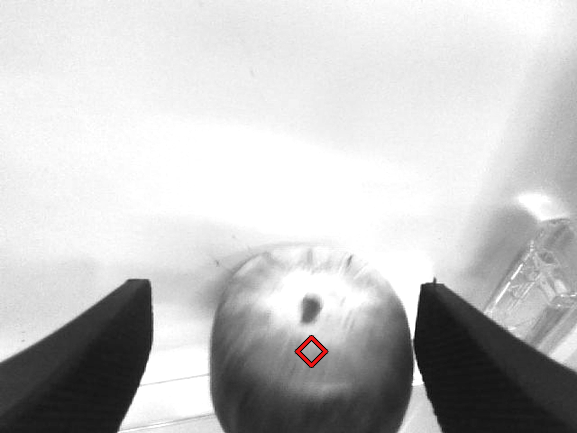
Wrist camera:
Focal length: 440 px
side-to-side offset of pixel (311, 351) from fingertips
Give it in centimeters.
About 0.7 centimetres right, I think.
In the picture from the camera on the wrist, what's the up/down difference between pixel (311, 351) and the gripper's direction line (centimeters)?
1.1 centimetres down relative to the gripper axis.
